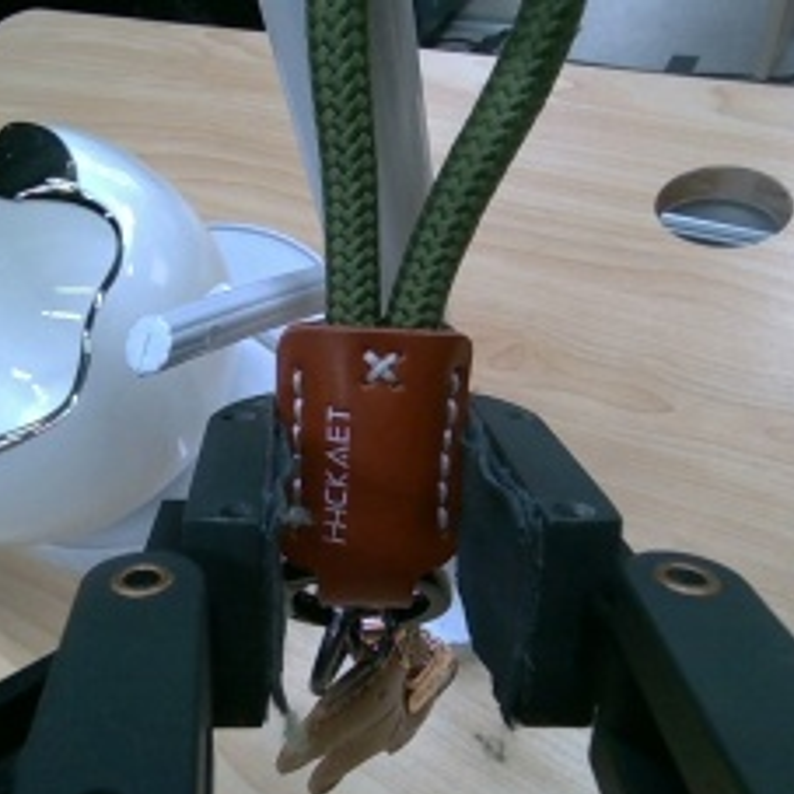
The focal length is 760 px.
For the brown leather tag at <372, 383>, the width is 2.0 cm.
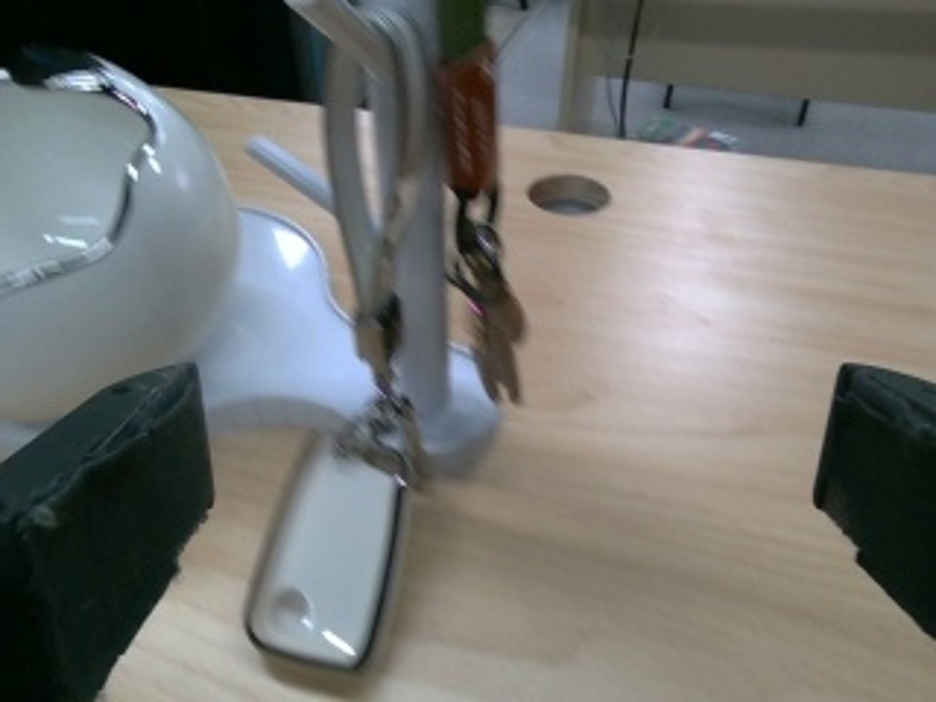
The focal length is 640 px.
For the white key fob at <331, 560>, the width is 4.0 cm.
